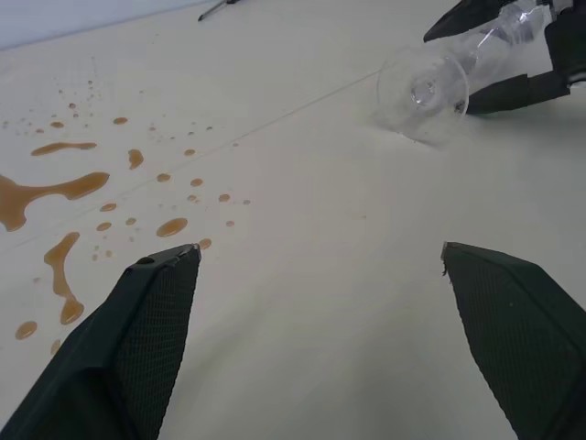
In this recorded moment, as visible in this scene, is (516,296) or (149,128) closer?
(516,296)

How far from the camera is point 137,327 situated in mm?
65

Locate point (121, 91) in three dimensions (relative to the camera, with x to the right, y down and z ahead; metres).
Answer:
(-0.166, -0.129, 0.350)

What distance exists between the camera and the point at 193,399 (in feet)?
0.456

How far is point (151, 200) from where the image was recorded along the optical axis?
9.10 inches

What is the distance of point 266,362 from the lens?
0.495 feet

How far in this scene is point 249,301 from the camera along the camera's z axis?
0.174 meters

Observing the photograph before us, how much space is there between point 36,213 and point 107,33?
374 millimetres

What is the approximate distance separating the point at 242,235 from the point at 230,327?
0.193 ft

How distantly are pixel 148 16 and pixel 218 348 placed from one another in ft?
1.876

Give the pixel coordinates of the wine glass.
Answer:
[431, 87]

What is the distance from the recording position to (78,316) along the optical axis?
0.170m

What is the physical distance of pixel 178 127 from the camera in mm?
295

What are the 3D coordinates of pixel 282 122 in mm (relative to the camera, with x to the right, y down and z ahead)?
(-8, -83, 297)

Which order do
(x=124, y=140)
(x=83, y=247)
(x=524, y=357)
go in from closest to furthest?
(x=524, y=357) < (x=83, y=247) < (x=124, y=140)

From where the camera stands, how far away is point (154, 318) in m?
0.072

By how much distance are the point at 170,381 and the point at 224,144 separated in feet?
0.719
